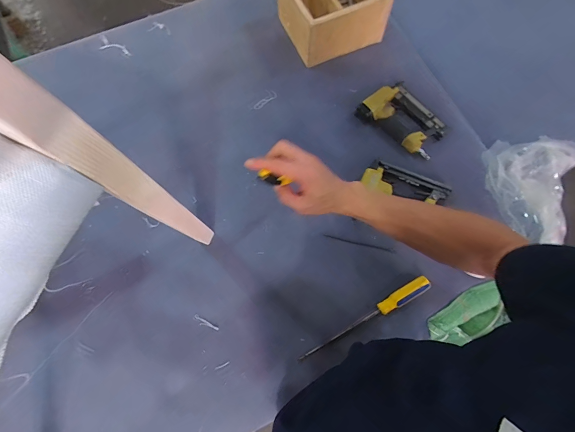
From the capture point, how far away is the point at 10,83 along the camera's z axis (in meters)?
0.188

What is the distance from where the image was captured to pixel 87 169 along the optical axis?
297 mm

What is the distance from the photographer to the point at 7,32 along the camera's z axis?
1507mm

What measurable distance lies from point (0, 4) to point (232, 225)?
6.912ft

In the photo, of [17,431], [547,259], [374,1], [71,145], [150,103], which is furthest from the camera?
[150,103]

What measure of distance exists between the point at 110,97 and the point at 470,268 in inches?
33.02

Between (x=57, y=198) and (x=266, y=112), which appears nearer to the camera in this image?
(x=57, y=198)

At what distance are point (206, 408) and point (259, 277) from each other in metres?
0.263

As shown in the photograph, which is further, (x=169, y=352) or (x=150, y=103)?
(x=150, y=103)

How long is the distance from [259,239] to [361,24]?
557 millimetres

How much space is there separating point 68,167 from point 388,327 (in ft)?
1.953

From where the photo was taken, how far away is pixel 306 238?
691 mm

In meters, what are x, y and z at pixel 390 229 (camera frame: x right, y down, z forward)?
(0.150, 0.019, 0.454)

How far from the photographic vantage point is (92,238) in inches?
27.64

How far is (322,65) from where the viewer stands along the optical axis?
0.802 m

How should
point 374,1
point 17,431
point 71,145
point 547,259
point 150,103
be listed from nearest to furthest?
point 71,145, point 547,259, point 17,431, point 374,1, point 150,103

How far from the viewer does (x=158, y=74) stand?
0.804 m

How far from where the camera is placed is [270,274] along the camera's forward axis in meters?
0.660

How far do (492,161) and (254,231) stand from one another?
1.874ft

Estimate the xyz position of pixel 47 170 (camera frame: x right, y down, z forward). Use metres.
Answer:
(-0.202, -0.038, 0.262)

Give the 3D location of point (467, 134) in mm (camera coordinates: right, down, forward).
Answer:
(439, -199, 761)

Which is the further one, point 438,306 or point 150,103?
point 150,103

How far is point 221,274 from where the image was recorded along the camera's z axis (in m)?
0.662
